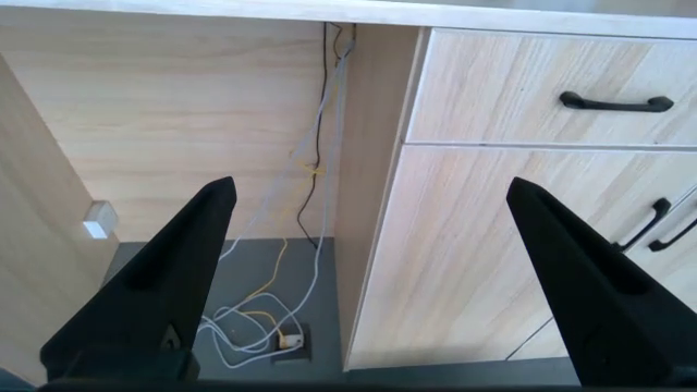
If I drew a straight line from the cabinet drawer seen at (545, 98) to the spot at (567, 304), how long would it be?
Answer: 0.331 m
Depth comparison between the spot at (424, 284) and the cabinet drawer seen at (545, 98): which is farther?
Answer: The spot at (424, 284)
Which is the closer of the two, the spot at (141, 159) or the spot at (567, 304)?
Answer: The spot at (567, 304)
